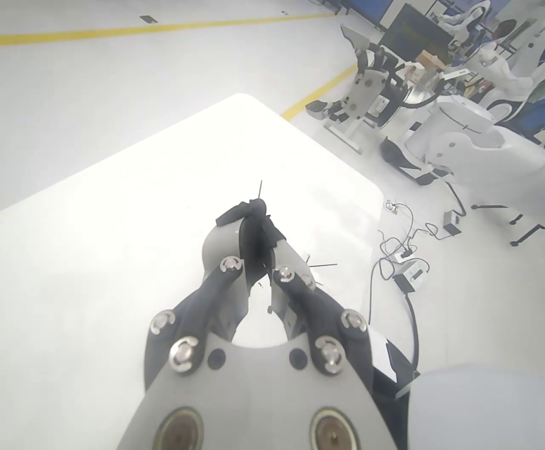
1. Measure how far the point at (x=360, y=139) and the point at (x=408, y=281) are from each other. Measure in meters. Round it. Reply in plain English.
The distance from the point at (x=360, y=139) to the point at (x=408, y=281) is 1.62 meters.
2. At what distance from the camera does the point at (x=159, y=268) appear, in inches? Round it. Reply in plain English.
From the viewpoint of this photo, the point at (x=159, y=268) is 13 inches away.
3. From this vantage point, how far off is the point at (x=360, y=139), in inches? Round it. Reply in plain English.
Seen from the camera, the point at (x=360, y=139) lies at a depth of 86 inches.
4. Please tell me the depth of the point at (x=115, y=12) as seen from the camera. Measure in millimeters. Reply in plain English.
The point at (x=115, y=12) is at a depth of 1722 millimeters.
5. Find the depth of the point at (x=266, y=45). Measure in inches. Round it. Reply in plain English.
In this image, the depth of the point at (x=266, y=45) is roughly 96 inches.
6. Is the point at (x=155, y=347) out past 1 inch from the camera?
Yes
